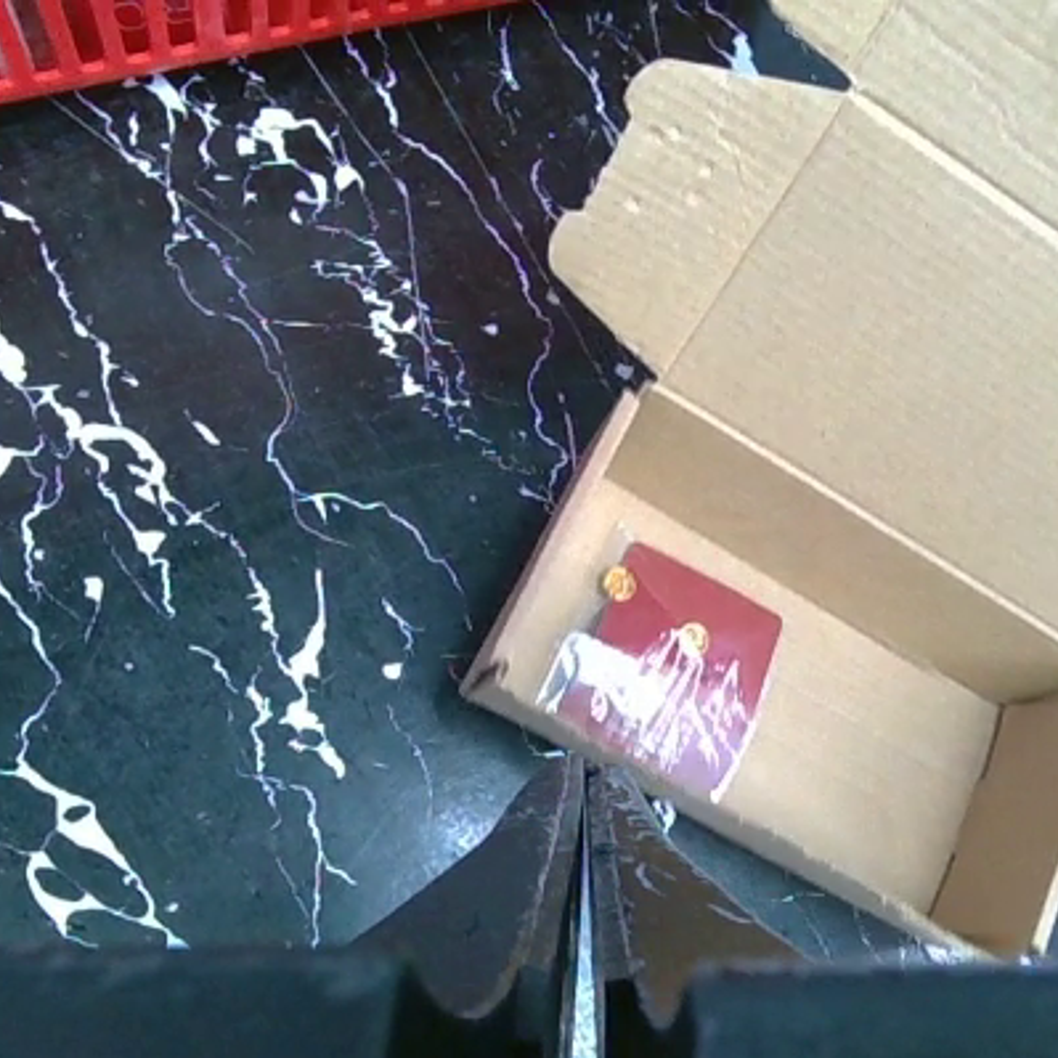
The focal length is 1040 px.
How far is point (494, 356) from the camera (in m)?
0.356
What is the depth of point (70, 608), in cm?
30.1
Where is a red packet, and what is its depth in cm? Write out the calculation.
Location: (664, 682)
Opposite edges: (625, 753), (714, 582)
Span in the image = √((714 - 625)² + (753 - 582)²) = 193 px
Real span ≈ 6.6 cm
Distance = focal length · real span / span in the image = 1040 · 6.6 / 193 = 35.6 cm
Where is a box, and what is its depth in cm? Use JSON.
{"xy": [1030, 364], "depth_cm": 27.4}
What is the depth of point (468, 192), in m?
0.369
